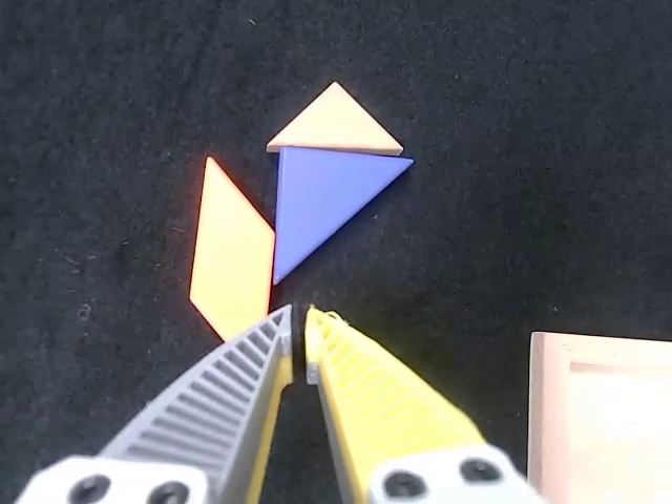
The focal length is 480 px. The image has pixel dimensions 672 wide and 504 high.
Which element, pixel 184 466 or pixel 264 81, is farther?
pixel 264 81

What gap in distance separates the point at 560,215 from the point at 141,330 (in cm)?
15.7

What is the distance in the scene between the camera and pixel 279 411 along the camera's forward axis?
158mm

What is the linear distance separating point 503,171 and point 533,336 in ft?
0.20

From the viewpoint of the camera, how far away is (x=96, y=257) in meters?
0.16

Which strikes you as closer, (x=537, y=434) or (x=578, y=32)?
(x=537, y=434)

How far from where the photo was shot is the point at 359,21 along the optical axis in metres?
0.18

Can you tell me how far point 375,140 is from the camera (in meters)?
0.17

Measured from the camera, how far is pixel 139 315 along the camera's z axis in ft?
0.51

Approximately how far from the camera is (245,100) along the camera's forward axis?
172 millimetres

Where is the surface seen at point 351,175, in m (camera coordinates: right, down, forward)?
(0.009, -0.024, 0.167)

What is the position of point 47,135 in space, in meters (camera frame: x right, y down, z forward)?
(-0.093, -0.037, 0.161)

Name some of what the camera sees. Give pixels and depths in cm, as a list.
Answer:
- orange parallelogram (233, 253): 15.8 cm
- blue triangle (320, 200): 16.4 cm
- tan triangle (336, 124): 16.9 cm

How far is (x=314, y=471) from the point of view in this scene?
0.16 m

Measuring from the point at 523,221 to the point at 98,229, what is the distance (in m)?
0.15

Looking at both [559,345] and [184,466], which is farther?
[559,345]

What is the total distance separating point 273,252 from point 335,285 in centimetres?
2.5

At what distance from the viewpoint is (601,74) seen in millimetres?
195
